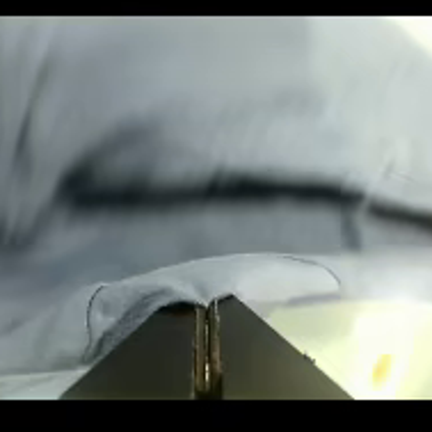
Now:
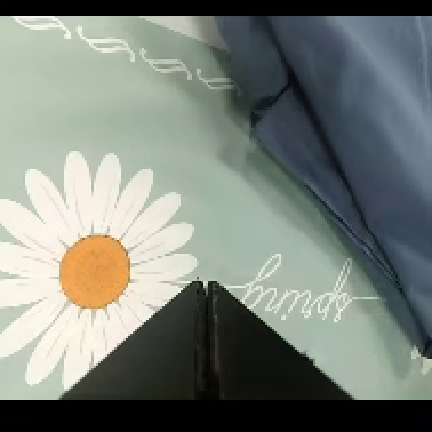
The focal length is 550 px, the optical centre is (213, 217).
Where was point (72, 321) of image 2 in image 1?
out of view
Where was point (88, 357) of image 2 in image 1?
out of view
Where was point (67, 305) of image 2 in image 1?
out of view
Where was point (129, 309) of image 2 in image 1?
out of view
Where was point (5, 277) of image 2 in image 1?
out of view
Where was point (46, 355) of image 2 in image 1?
out of view
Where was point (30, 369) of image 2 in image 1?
out of view
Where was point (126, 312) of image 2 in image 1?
out of view
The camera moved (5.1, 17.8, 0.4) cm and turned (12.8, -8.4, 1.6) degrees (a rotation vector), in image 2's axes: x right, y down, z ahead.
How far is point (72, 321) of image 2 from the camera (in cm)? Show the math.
Match in image 1: out of view, so can't triangulate
Estimated depth ≈ 27.2 cm
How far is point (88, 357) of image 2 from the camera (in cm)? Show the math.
Match in image 1: out of view, so can't triangulate
Estimated depth ≈ 27.7 cm
